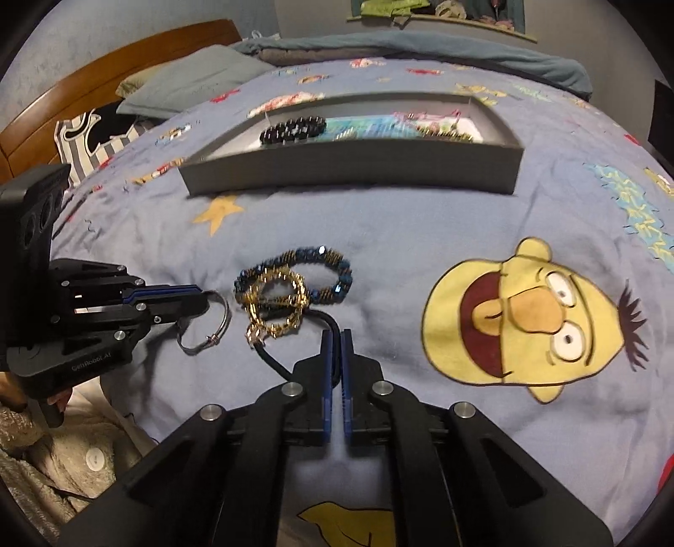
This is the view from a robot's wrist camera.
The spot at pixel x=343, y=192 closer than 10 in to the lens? Yes
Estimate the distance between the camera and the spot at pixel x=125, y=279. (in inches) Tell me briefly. Estimated at 5.6 in.
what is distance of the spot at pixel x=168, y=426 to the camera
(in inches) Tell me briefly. Close to 4.3 in.
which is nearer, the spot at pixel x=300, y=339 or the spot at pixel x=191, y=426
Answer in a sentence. The spot at pixel x=191, y=426 is the nearer one.
